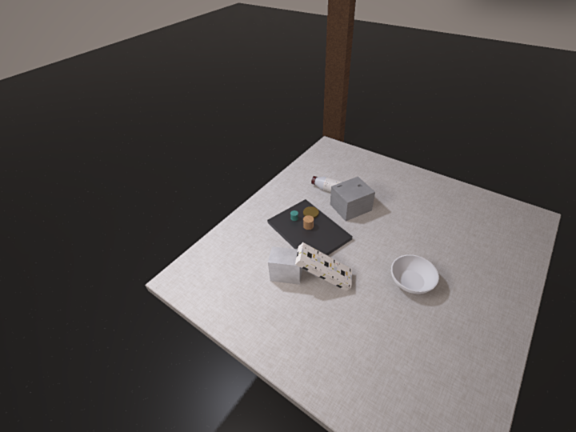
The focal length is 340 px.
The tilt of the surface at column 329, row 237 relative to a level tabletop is 0 degrees.
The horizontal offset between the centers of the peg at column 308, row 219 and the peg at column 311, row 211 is 0.056 m.
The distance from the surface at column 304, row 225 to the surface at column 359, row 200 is 0.183 m.
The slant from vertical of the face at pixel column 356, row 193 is 90 degrees.
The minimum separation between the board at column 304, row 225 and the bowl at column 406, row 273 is 0.145 m.
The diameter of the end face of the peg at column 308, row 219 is 0.030 m.
